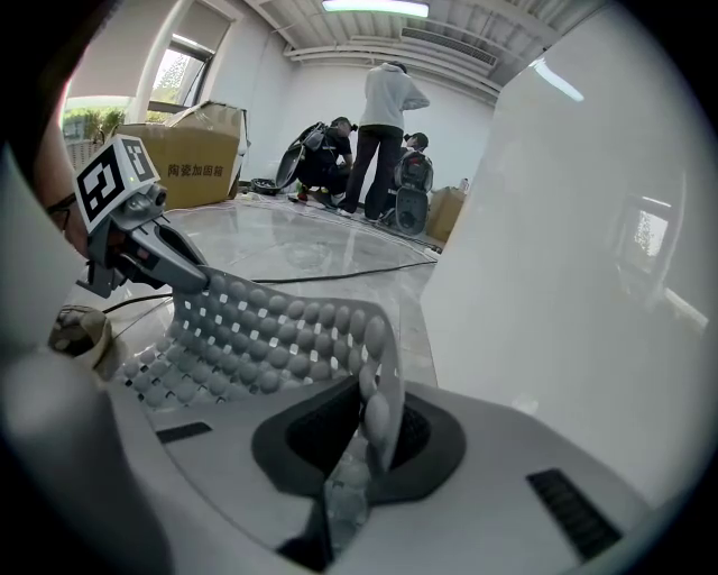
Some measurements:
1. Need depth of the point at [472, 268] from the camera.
Approximately 23.9 cm.
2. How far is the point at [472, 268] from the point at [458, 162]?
About 298.5 cm, straight-line.
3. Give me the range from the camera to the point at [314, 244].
Somewhere near 58.2 cm.
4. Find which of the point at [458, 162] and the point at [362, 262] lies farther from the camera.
The point at [458, 162] sits farther back.
